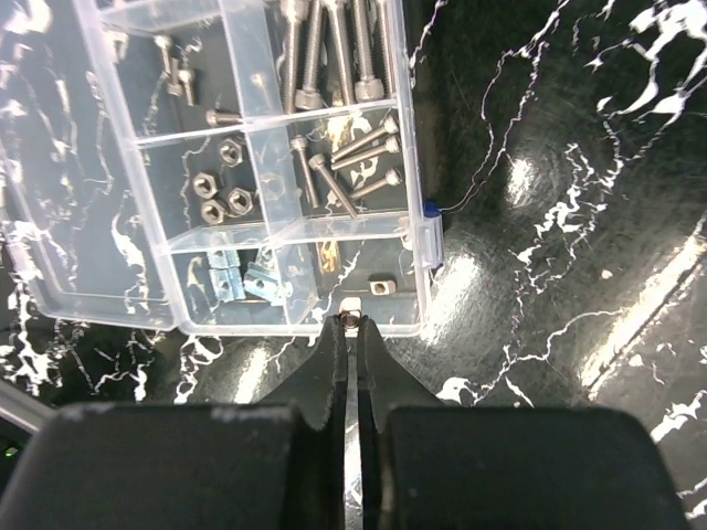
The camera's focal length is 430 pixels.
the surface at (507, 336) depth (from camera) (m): 0.223
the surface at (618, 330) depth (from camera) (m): 0.207
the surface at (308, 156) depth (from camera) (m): 0.214
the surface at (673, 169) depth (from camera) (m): 0.177
